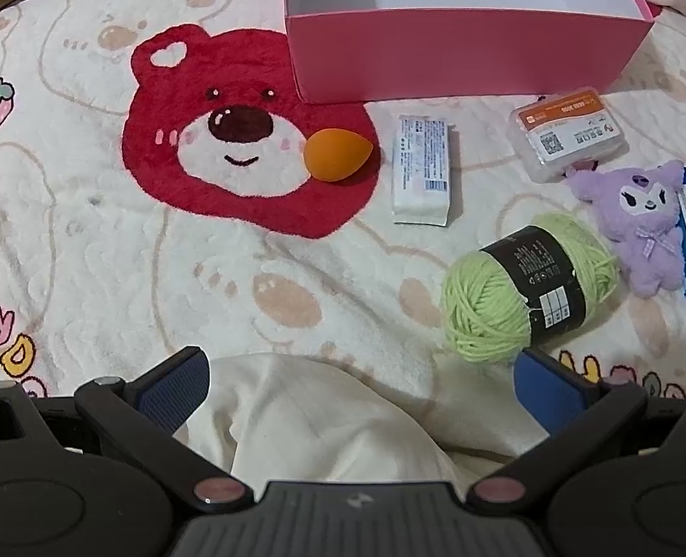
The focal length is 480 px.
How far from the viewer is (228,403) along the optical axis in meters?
0.28

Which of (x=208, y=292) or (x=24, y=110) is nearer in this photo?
(x=208, y=292)

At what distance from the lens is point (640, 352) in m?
0.32

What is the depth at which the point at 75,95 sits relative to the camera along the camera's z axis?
1.282ft

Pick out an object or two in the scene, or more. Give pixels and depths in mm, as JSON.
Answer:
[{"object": "orange sponge", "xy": [337, 155], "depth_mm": 344}, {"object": "orange label", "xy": [569, 134], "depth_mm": 345}, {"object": "white packet", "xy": [424, 170], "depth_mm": 345}, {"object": "green yarn ball", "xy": [526, 286], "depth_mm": 286}, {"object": "cream cloth", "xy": [325, 408], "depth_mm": 277}, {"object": "purple plush", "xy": [640, 222], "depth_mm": 317}]

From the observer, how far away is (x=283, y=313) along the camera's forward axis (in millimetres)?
328

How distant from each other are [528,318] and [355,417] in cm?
12.4

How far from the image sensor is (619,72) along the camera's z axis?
1.146ft

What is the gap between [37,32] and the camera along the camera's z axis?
415 mm

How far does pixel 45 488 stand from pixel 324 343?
26.0cm

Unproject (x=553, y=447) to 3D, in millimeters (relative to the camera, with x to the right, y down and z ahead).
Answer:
(36, 30, 73)

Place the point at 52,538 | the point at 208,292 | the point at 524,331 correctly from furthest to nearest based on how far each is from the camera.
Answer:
the point at 208,292 → the point at 524,331 → the point at 52,538

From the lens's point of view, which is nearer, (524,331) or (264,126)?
(524,331)

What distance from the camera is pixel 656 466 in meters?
0.06

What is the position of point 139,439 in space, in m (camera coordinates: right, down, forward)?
(-0.037, 0.029, 0.077)

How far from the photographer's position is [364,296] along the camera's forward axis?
0.34 m

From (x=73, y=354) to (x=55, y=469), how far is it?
30.5cm

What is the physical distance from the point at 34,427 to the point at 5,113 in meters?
0.48
